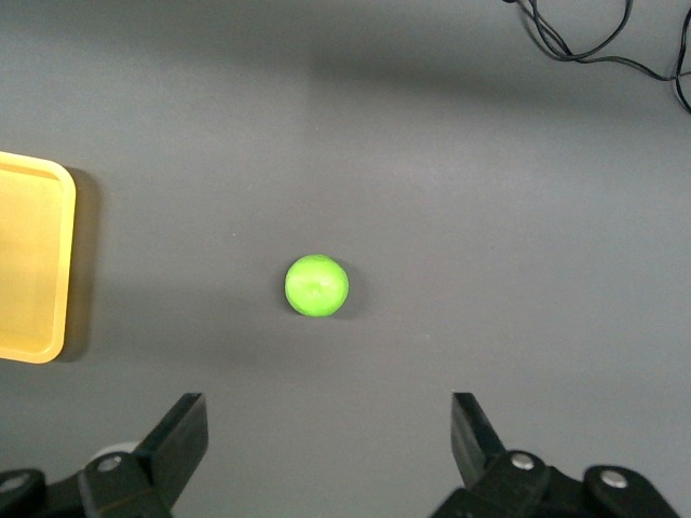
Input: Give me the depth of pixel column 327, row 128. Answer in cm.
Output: 52.6
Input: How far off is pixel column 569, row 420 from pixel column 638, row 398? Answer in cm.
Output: 10.0
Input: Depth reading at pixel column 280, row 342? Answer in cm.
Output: 56.8
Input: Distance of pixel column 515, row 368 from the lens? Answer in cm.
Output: 57.2
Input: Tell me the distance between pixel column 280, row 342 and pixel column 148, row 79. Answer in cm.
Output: 37.6
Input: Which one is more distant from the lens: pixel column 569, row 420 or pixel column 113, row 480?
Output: pixel column 569, row 420
